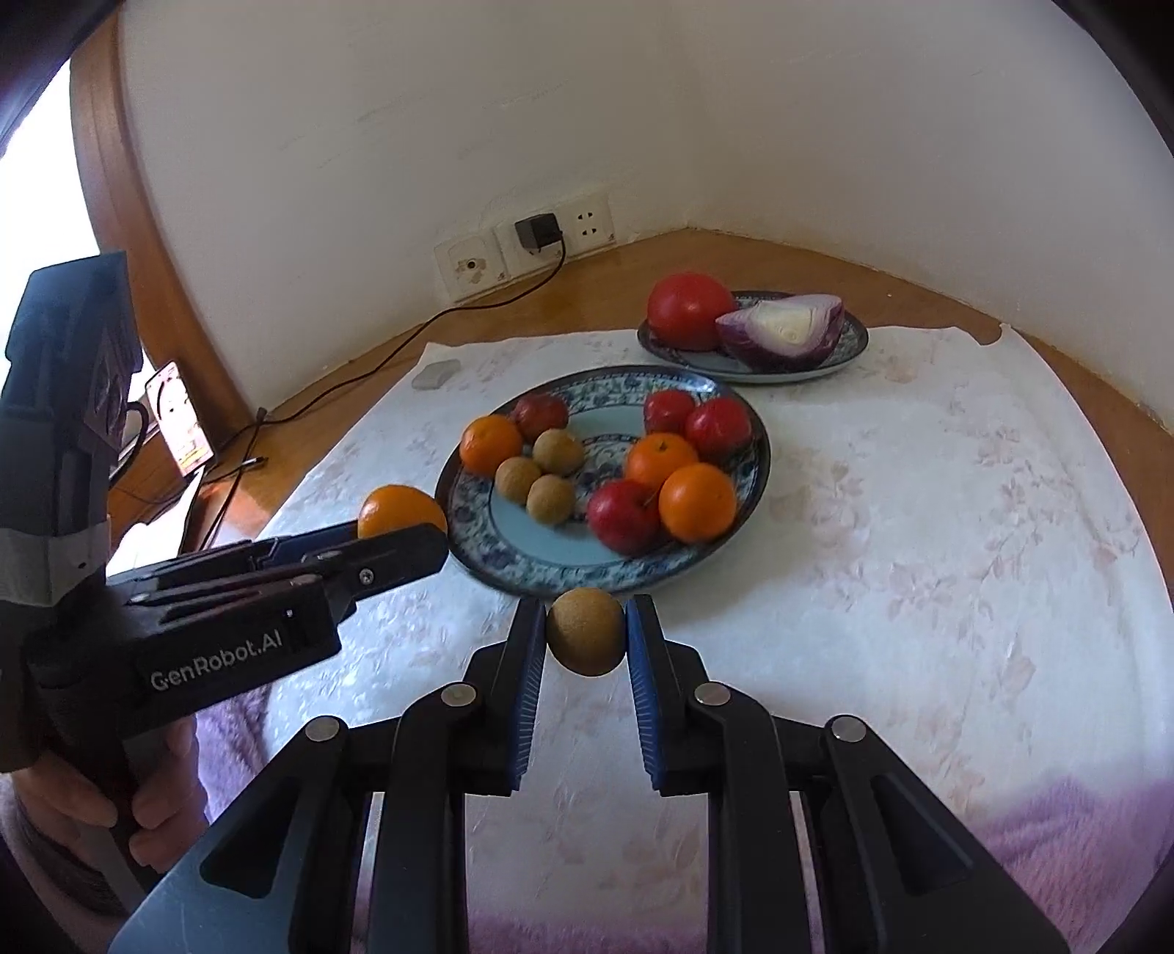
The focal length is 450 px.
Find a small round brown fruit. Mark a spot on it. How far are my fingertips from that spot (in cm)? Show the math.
Where the fingertips would meet: at (591, 617), depth: about 12.9 cm
Small round brown fruit: at (585, 632), depth: about 11.1 cm
Ahead = object depth - fingertip depth = 11.1 - 12.9 = -1.8 cm
Right of the fingertips: about -0.2 cm
Down from the fingertips: about -0.1 cm
Straight-line distance = sqrt(ahead^2 + right^2 + down^2) = sqrt((-1.8)^2 + (-0.2)^2 + (-0.1)^2) = 1.8 cm
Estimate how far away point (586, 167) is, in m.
0.544
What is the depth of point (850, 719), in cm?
6.7
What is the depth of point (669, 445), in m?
0.199
